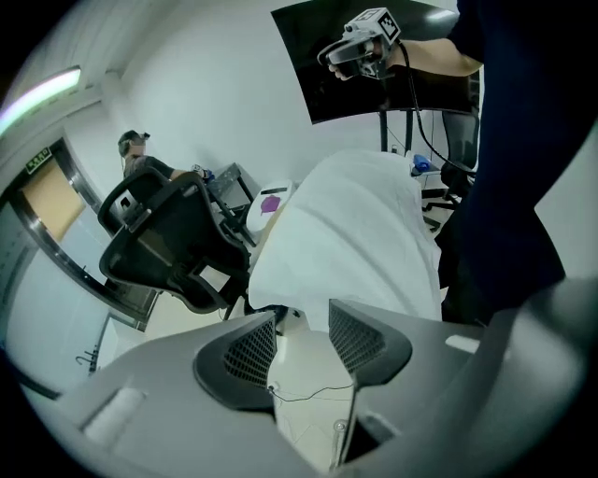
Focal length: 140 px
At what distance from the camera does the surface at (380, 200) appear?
around 0.226 m
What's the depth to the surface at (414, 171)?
around 0.737 m
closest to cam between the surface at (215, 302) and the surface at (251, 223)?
the surface at (215, 302)
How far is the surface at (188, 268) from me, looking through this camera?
around 0.571 m
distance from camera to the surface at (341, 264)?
around 0.190 m
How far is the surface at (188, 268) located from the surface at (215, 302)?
around 0.244 m
